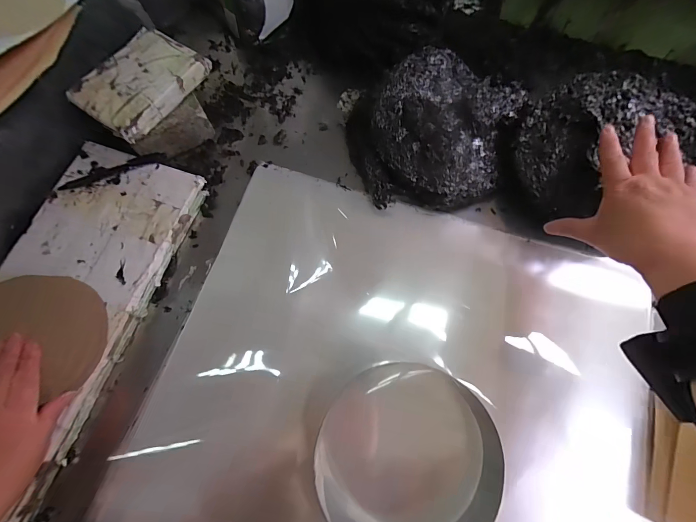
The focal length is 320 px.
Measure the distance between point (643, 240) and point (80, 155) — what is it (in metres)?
0.641

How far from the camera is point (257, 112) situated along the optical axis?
0.482 meters

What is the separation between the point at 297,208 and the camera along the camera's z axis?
42.7 centimetres

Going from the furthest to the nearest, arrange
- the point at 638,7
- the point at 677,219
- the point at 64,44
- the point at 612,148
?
the point at 638,7
the point at 64,44
the point at 612,148
the point at 677,219

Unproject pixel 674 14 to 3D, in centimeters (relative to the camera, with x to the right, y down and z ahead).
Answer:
(46.1, -34.8, 45.6)

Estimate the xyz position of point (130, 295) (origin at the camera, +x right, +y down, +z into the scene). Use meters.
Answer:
(-0.253, 0.040, 0.375)

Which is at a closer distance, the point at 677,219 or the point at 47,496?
the point at 677,219

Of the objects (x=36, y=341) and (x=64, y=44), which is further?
(x=64, y=44)

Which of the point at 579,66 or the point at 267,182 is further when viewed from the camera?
the point at 579,66

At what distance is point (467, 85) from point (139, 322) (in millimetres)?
515

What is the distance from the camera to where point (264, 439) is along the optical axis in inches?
15.47

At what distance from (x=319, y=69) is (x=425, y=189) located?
26.7 cm

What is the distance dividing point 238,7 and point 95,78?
0.213m

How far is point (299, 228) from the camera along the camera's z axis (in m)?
0.423

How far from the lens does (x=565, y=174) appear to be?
0.385 meters

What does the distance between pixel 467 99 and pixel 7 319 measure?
590 mm

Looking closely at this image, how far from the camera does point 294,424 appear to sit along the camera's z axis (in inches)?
16.14

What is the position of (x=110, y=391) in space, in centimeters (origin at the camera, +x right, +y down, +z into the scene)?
(-27.5, 15.1, 37.5)

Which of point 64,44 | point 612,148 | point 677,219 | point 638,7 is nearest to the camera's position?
point 677,219

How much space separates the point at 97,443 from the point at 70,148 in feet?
1.205

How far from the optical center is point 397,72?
401 mm

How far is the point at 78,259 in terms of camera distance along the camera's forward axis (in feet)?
1.266

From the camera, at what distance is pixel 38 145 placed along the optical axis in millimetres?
391
